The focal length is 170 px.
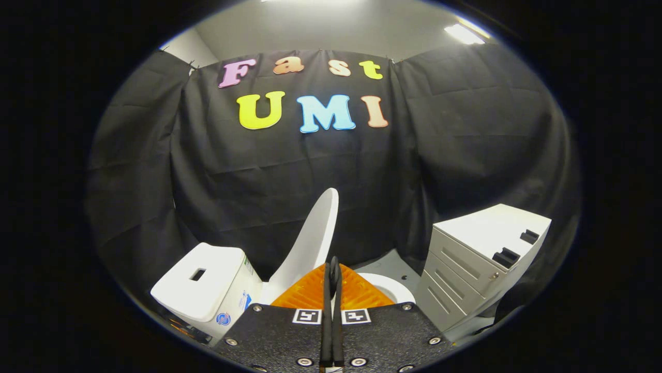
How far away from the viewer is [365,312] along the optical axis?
64mm

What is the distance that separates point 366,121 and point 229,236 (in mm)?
1275

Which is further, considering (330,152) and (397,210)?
(397,210)

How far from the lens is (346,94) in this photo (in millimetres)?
1023

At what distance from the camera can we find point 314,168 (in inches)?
40.26

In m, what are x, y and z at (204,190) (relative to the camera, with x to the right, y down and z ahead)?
(-0.815, -0.017, 0.816)

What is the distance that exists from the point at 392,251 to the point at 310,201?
89.1cm

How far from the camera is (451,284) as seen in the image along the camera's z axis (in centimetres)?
39.3

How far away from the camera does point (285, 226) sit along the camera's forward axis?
100.9 centimetres

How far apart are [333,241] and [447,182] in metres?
0.883

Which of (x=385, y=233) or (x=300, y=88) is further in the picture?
(x=385, y=233)

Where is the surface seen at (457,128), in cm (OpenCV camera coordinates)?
(74.6, -45.3, 76.6)

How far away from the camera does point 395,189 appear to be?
1.245 m

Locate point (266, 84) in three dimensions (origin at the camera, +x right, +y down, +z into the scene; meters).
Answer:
(-0.488, -0.873, 0.871)

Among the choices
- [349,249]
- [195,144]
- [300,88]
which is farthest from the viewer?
[349,249]

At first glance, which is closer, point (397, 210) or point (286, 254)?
point (286, 254)

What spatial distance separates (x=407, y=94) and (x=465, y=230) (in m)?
1.229

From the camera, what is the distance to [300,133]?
0.977m

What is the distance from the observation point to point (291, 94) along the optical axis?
933 mm

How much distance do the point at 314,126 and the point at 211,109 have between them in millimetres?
741

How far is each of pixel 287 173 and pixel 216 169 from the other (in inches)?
17.83

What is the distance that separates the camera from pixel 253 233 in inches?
37.37

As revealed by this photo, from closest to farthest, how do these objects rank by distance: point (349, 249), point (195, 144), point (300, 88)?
point (195, 144)
point (300, 88)
point (349, 249)
